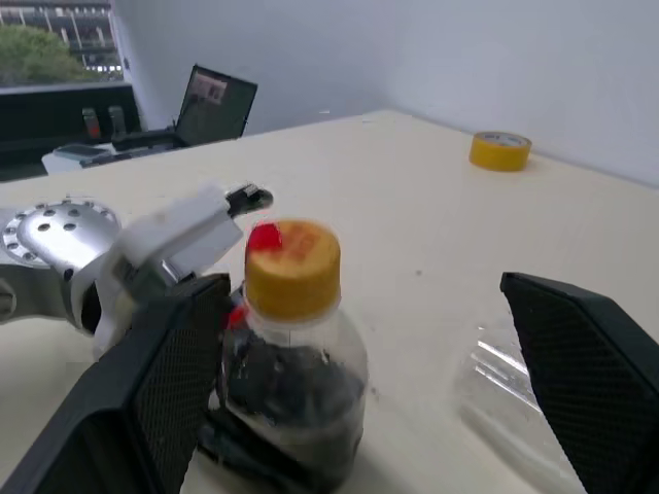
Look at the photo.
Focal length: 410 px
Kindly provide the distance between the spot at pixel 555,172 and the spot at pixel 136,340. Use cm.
65.9 centimeters.
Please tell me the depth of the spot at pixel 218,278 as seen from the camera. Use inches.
3.9 inches.
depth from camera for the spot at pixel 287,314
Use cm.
12.7 centimeters.
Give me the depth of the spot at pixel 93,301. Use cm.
20.0 centimeters.
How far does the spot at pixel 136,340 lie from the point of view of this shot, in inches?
2.7 inches.
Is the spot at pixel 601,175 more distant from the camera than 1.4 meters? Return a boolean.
False
